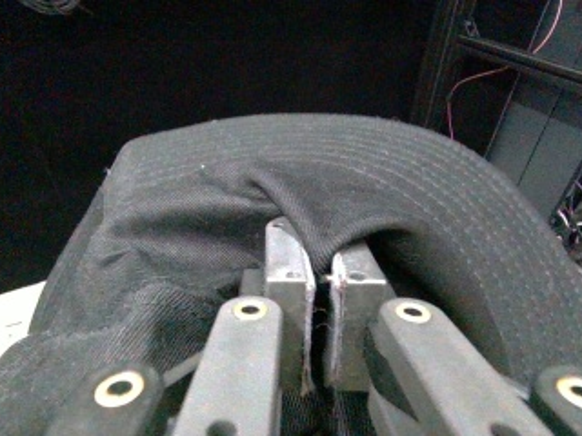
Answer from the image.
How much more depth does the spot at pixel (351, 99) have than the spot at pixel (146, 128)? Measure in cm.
Roughly 25.3 cm farther from the camera.
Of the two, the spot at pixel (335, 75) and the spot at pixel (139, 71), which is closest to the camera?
The spot at pixel (139, 71) is nearer.
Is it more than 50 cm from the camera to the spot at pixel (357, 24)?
Yep
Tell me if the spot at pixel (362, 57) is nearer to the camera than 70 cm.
Nope
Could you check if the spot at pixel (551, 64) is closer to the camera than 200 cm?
Yep
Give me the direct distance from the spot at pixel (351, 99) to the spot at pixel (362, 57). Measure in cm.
Best guess: 12.2 cm.
